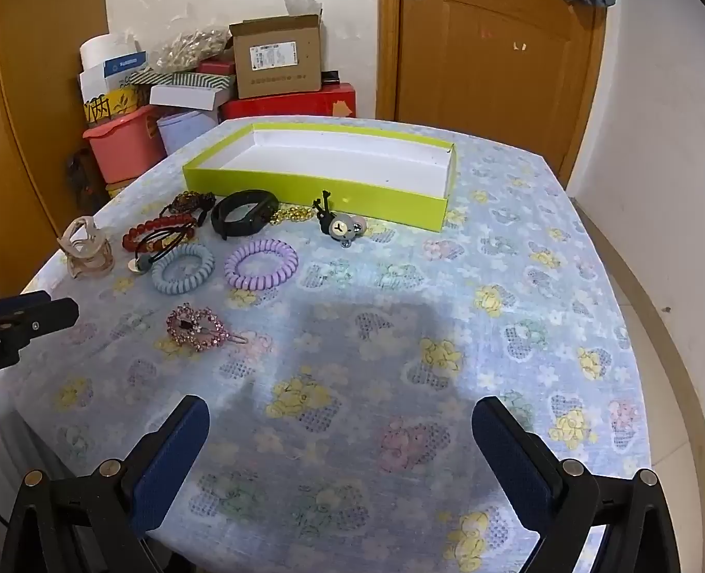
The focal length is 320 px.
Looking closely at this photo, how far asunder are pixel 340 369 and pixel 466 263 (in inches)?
5.21

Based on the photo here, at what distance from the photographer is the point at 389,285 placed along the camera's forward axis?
0.22 m

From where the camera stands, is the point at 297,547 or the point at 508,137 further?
the point at 508,137

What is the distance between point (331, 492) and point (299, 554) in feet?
0.11

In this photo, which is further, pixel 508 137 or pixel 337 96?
pixel 508 137

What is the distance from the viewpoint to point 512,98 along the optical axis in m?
0.92

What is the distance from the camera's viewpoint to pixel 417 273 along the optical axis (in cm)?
22.6

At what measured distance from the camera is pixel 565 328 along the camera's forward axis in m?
0.19

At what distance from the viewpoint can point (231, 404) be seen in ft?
0.50

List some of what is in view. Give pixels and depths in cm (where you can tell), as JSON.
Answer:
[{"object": "purple coil tie", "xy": [261, 264]}, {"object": "pink rhinestone clip", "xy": [195, 328], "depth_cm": 17.8}, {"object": "bear charm", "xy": [342, 227], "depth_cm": 23.5}, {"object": "blue coil tie", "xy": [182, 268]}, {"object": "blue floral cloth", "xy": [392, 357], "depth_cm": 17.8}, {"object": "wooden door", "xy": [489, 56], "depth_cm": 80.6}]

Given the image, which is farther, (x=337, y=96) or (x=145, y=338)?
(x=337, y=96)

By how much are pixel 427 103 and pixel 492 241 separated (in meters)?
0.92

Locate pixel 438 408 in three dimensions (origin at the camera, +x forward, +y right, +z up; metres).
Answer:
(0.155, 0.046, -0.064)

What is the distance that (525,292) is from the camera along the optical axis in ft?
0.71

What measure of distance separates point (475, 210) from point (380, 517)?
0.28m

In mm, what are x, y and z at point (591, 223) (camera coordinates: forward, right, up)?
(1126, 1084, 307)

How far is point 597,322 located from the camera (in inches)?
7.78

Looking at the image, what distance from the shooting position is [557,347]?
0.18m
